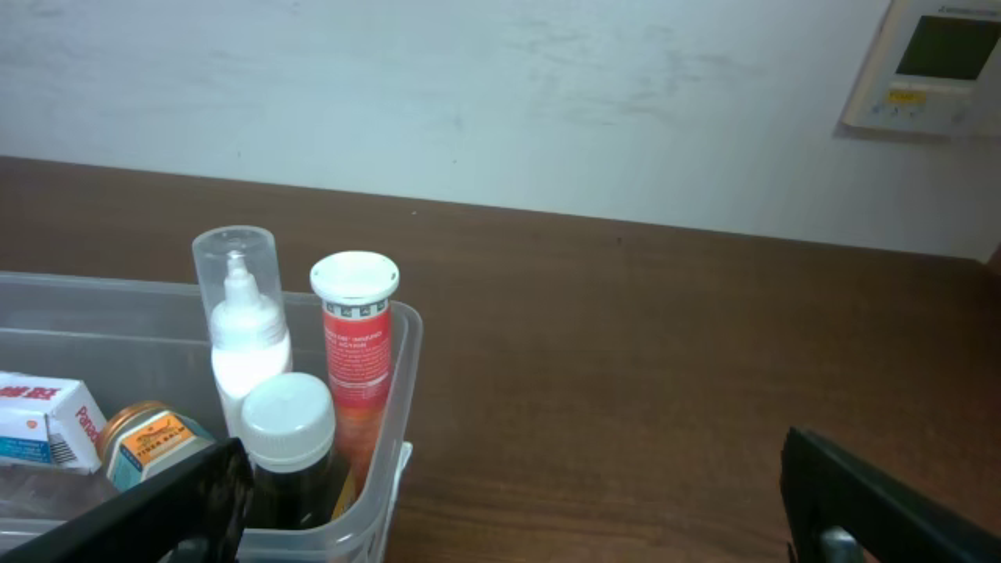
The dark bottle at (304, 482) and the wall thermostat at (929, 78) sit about 68cm from each other.
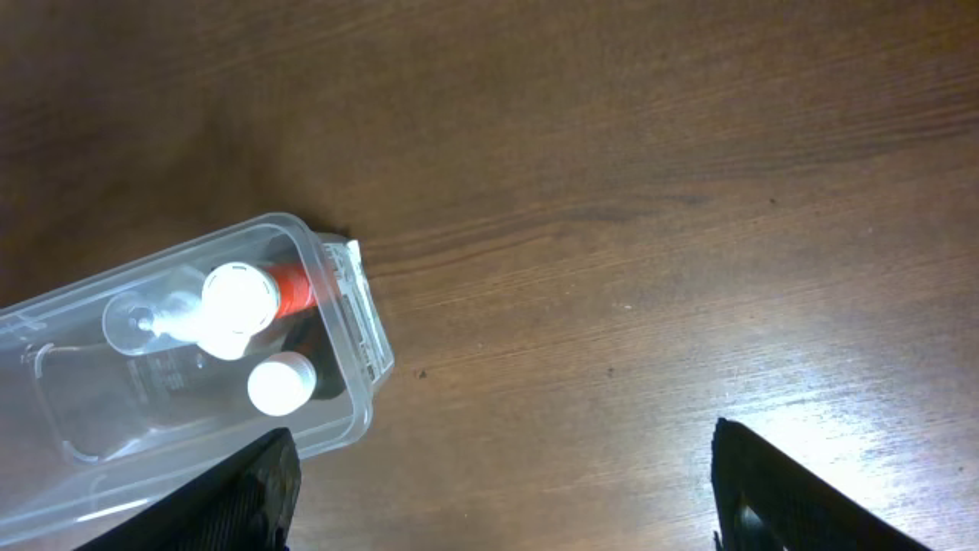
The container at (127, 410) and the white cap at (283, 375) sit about 24cm from each other.
